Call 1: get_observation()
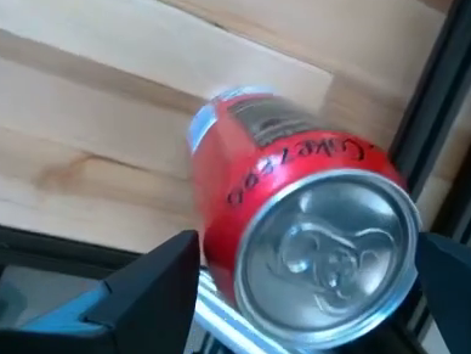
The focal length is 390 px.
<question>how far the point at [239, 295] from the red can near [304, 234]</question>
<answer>0.023 metres.</answer>
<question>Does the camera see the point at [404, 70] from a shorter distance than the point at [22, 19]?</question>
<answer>No.</answer>
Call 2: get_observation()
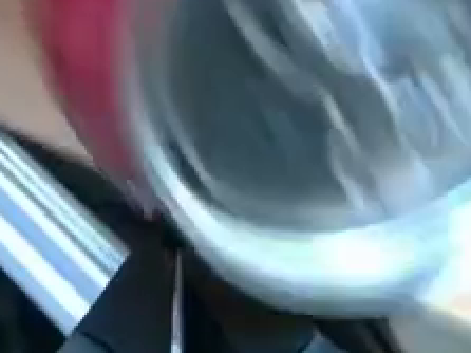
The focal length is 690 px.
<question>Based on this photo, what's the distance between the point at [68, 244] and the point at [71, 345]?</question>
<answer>0.114 metres.</answer>
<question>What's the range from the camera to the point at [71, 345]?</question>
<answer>0.069 metres.</answer>
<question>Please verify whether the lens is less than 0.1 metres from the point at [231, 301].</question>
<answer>Yes.</answer>
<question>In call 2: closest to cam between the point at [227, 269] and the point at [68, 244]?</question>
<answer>The point at [227, 269].</answer>
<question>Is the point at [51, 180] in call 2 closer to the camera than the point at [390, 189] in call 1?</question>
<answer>No.</answer>
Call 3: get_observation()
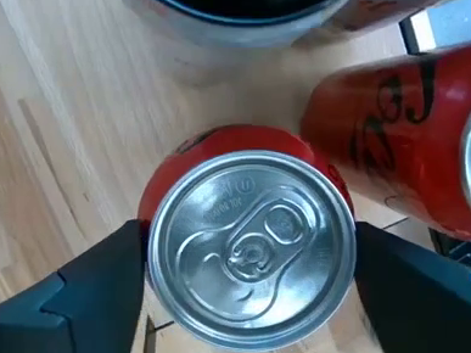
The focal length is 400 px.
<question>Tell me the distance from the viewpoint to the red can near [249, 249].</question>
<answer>0.100 metres.</answer>
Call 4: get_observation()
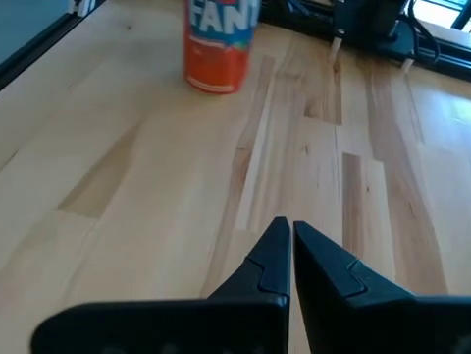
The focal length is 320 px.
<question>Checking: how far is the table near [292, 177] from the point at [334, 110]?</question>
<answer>0.119 metres.</answer>
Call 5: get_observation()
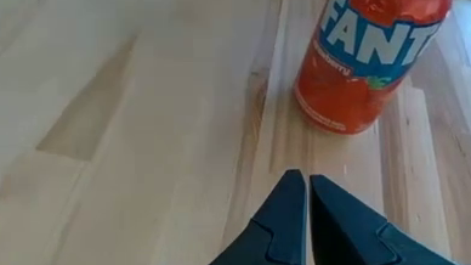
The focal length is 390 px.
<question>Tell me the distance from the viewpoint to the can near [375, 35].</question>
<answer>0.210 metres.</answer>
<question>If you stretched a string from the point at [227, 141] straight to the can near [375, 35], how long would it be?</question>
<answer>0.113 metres.</answer>
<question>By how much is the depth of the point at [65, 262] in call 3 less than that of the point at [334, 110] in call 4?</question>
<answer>0.087 metres.</answer>
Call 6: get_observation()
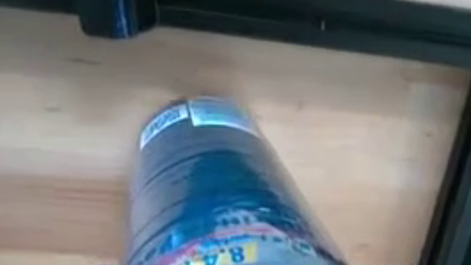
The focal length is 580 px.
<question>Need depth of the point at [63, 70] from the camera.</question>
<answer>0.213 metres.</answer>
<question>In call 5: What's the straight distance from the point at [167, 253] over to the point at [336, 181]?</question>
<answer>0.114 metres.</answer>
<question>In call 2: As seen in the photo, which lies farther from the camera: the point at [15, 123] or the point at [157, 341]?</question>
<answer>The point at [15, 123].</answer>
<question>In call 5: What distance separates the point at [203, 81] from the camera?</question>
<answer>0.286 metres.</answer>
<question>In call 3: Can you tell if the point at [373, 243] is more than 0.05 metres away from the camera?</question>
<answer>Yes.</answer>
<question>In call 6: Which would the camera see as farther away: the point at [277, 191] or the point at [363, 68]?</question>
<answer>The point at [363, 68].</answer>
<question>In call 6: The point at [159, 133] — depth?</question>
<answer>0.184 metres.</answer>
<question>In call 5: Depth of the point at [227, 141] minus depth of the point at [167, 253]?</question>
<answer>0.046 metres.</answer>
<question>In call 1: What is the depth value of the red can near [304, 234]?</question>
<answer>0.100 metres.</answer>
